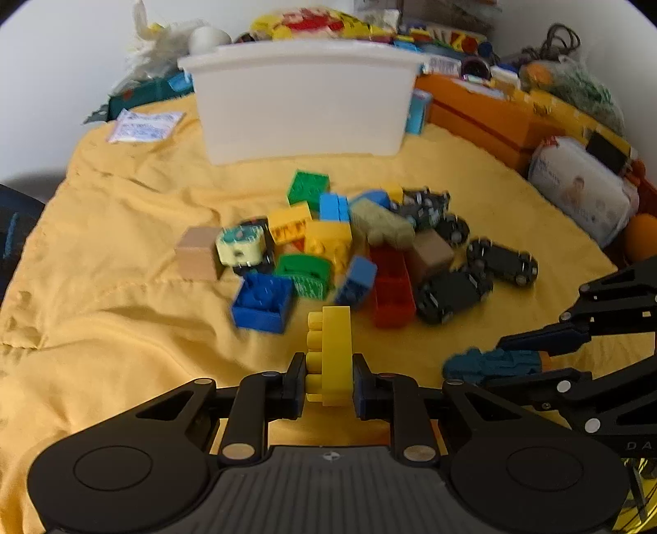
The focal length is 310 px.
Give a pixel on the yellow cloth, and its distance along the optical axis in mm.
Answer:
(123,296), 192 mm

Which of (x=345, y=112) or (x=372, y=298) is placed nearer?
(x=372, y=298)

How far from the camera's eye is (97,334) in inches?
6.40

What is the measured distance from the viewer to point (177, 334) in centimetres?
15.6

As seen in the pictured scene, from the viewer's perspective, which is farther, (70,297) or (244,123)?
(244,123)

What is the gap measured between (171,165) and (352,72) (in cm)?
23.9

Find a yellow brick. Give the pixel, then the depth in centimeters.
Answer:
(331, 353), 14.0 centimeters

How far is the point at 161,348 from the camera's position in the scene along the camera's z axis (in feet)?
0.494

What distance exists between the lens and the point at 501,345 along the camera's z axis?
0.519 feet

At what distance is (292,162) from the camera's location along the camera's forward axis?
325 mm

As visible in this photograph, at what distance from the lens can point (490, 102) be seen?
0.348 metres

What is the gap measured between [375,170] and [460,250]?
0.478 feet

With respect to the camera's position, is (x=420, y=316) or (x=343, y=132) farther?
(x=343, y=132)

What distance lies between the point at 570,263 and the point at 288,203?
287 millimetres

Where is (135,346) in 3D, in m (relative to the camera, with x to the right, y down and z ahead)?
(-0.117, 0.033, 0.158)

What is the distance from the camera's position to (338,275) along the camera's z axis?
0.212 metres

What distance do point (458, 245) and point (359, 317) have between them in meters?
0.115

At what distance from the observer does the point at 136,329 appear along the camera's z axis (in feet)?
0.519

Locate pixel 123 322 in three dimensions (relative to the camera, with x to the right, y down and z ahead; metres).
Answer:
(-0.129, 0.020, 0.162)
